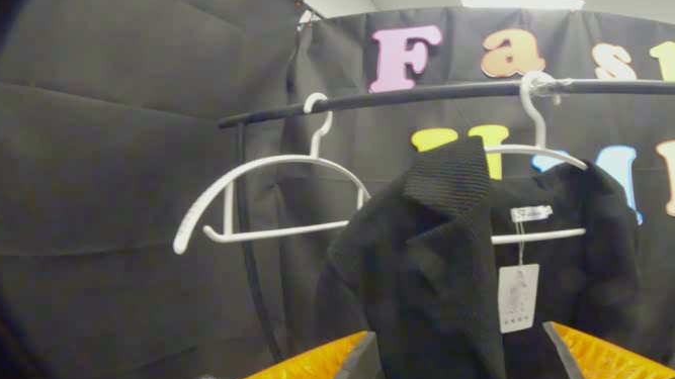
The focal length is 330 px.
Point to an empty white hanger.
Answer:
(264, 197)

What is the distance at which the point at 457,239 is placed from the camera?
0.219 meters

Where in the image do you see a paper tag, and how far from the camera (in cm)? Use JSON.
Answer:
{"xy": [518, 296], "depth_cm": 30.2}

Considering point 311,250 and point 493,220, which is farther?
point 311,250

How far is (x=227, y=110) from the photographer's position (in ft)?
3.422

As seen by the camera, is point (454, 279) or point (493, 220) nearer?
point (454, 279)

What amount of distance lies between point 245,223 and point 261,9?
3.609 feet

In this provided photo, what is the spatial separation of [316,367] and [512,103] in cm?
114.5

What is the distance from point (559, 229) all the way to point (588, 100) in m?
0.888

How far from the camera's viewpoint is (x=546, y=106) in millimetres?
919

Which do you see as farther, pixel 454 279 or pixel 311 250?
pixel 311 250

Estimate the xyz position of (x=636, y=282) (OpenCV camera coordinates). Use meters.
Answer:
(0.325, 0.136, 0.238)

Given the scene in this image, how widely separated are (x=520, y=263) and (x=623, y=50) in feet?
3.658

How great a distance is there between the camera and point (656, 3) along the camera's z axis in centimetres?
132.6

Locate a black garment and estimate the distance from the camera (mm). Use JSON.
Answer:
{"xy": [426, 288], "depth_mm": 225}

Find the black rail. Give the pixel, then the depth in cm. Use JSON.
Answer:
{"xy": [669, 89], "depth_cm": 18.5}

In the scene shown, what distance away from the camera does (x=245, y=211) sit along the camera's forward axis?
0.558 metres

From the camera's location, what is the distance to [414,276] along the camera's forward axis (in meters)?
0.227

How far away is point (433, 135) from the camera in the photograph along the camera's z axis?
1.091 metres

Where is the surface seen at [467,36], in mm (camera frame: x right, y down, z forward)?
(479, -712, 1099)

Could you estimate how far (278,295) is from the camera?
1.122 meters
